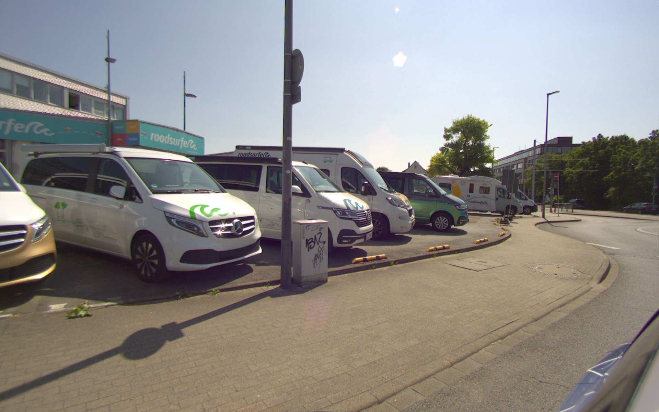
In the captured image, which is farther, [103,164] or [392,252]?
[392,252]

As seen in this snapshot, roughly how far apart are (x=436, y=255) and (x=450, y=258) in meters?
0.33

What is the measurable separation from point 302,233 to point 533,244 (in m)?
8.82

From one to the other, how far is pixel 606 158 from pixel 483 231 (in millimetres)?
66504

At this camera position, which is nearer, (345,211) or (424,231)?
(345,211)

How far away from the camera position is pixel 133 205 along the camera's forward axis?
501cm

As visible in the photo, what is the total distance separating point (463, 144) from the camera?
55.1 metres

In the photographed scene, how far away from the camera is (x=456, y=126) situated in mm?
51243

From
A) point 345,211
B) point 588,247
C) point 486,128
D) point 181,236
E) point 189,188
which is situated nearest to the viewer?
point 181,236

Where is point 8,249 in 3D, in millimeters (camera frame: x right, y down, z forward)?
(-3566, 513, 3833)

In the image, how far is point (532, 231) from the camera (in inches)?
590

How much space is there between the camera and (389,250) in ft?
26.3

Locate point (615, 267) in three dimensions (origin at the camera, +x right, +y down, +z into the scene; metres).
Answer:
(6.71, 1.46, 7.86)

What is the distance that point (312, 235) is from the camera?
5.45 m

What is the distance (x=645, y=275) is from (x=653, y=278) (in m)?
0.35

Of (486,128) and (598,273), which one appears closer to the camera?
(598,273)

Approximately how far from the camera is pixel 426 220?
12.2 metres

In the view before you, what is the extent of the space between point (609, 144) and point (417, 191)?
6829 centimetres

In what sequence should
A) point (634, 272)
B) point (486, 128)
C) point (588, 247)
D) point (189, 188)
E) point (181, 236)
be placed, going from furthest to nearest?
point (486, 128), point (588, 247), point (634, 272), point (189, 188), point (181, 236)

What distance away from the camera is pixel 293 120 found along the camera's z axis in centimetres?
521

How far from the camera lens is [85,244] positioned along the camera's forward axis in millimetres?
5642

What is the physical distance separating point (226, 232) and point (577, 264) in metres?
7.63

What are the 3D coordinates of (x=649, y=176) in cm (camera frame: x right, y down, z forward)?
(4570, -346, 4794)
